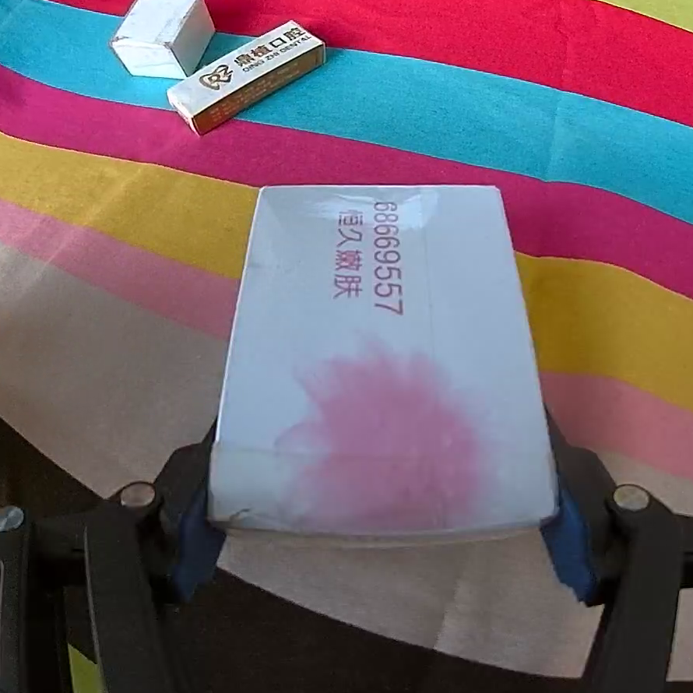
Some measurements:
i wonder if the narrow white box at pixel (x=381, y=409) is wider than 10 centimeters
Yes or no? no
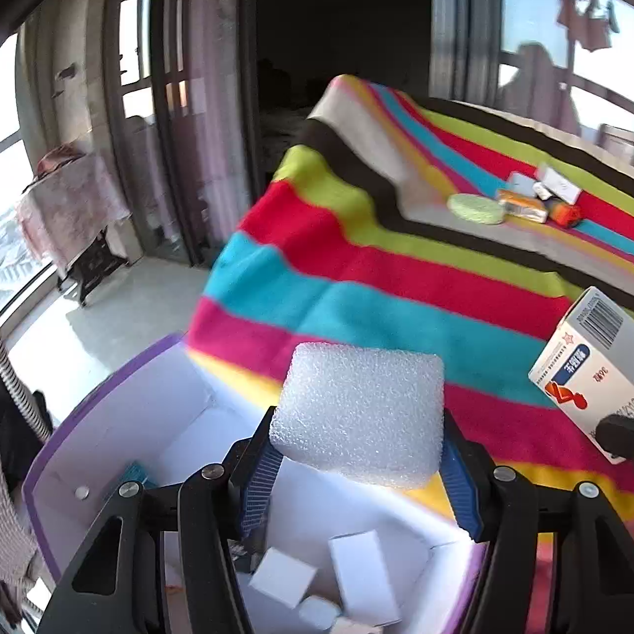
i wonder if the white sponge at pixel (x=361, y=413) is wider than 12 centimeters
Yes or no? no
